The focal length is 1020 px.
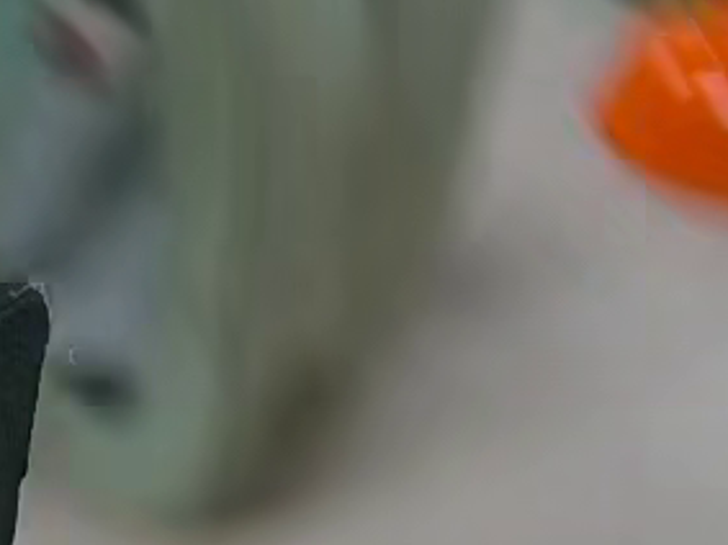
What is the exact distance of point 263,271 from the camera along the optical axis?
0.175 m

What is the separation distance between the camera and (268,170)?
0.533 feet

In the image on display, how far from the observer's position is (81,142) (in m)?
0.186

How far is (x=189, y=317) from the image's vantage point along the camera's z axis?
18.4cm

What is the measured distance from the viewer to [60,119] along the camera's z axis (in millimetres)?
186

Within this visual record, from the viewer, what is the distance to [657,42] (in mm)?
405

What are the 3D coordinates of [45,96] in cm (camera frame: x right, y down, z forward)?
(-5.9, -3.2, 18.3)

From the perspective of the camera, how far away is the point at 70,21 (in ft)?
0.554

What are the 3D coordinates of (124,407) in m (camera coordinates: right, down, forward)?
(-0.049, 0.027, 0.209)

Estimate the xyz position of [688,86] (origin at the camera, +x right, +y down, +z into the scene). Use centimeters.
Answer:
(12.1, -7.0, 38.6)

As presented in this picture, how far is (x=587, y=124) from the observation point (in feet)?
1.356

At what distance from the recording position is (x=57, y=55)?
176mm
